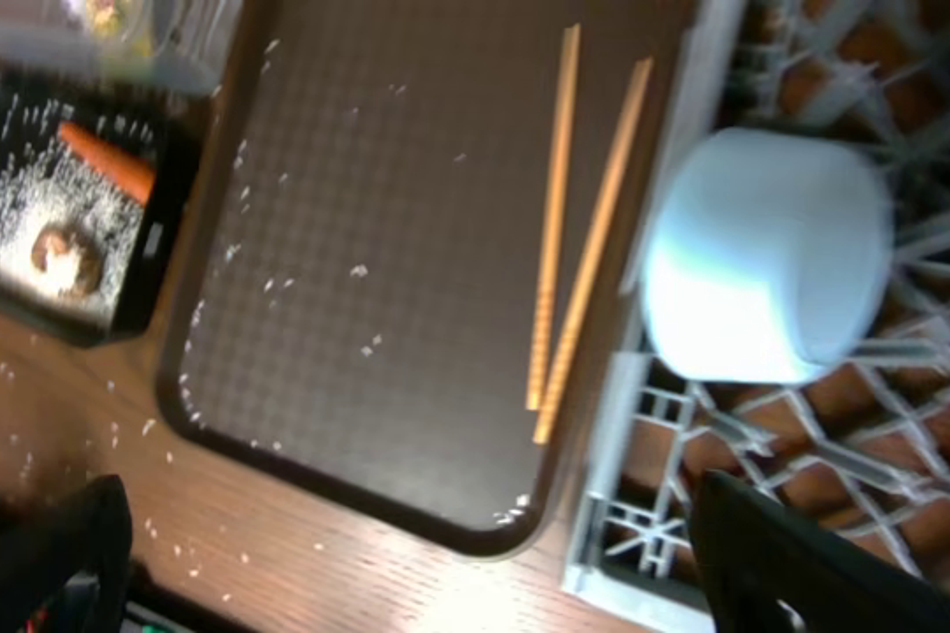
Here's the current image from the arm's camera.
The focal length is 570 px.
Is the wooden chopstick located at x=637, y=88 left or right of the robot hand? right
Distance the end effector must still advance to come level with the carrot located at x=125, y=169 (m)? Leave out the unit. 0.357
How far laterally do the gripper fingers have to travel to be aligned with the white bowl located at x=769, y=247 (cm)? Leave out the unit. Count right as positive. +13.0
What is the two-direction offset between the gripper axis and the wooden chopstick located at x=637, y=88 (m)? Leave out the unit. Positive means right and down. +0.130, -0.052
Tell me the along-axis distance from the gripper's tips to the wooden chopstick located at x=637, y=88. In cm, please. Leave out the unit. 29.7
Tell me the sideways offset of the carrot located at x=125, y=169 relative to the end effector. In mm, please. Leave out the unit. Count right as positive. -221
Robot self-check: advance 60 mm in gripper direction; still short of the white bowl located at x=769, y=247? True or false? true
